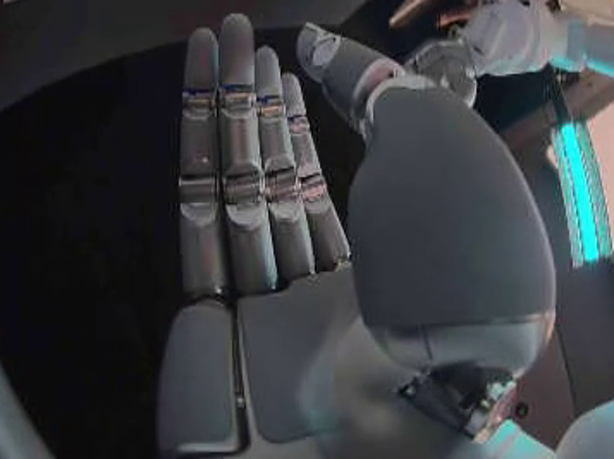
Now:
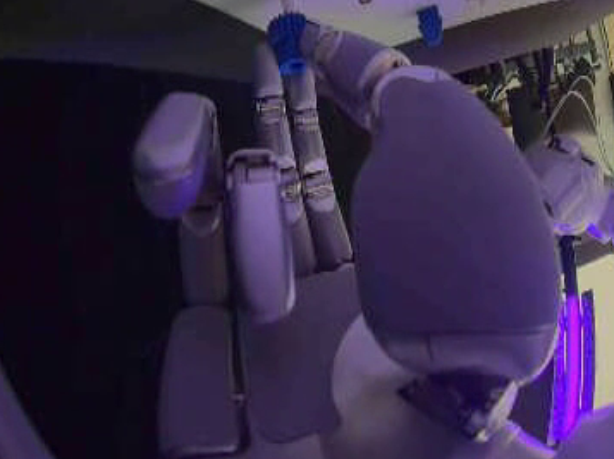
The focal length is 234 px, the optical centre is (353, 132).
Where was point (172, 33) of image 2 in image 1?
[202, 7]
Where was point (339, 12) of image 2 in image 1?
out of view
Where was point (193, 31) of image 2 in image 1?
[212, 2]
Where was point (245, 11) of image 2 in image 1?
out of view
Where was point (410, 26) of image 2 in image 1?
out of view
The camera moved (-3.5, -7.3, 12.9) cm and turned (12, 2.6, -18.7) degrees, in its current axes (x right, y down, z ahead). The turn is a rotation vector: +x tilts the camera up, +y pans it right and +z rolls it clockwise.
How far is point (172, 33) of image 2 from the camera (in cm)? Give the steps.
In image 1: (202, 7)
Lens distortion: too large to triangulate
Depth by eye: about 11.9 cm
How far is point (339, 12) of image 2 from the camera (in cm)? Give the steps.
In image 1: out of view, so can't triangulate
Depth by eye: about 16.3 cm
